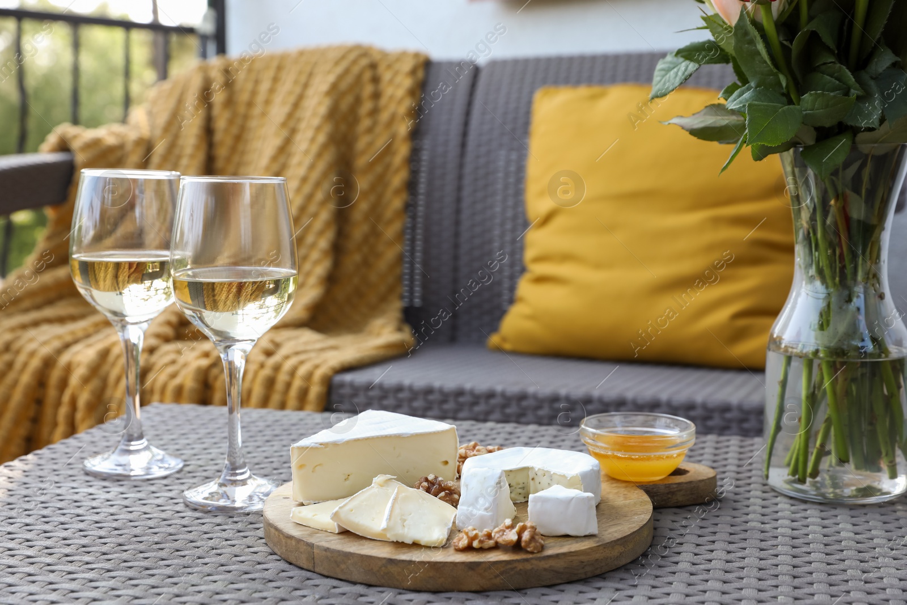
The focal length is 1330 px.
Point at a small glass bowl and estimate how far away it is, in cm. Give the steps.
Pixel: (638, 444)
Edges: (583, 440), (690, 445)
Apparent span = sqrt((690 - 583)^2 + (445 - 440)^2) = 107 px
Physical span: about 7.6 cm
Distance from the camera = focal length * physical span / apparent span = 1330 * 7.6 / 107 = 94.5 cm
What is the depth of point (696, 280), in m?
1.589
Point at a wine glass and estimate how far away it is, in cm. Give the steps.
Pixel: (233, 296)
Edges: (233, 178), (233, 508)
Apparent span = 508 - 178 = 330 px
Physical span: about 21.6 cm
Distance from the camera = focal length * physical span / apparent span = 1330 * 21.6 / 330 = 87.1 cm
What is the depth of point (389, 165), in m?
1.904
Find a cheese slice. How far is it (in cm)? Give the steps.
Pixel: (370, 453)
Edges: (292, 470), (456, 437)
Apparent span = sqrt((456 - 292)^2 + (470 - 437)^2) = 167 px
Physical span: about 11.0 cm
Distance from the camera = focal length * physical span / apparent span = 1330 * 11.0 / 167 = 87.6 cm
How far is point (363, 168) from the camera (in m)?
1.888
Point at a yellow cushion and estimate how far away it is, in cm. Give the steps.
Pixel: (646, 237)
Edges: (534, 101), (763, 364)
Apparent span = sqrt((763 - 534)^2 + (364 - 101)^2) = 349 px
Physical span: about 42.6 cm
Distance from the camera = focal length * physical span / apparent span = 1330 * 42.6 / 349 = 162.3 cm
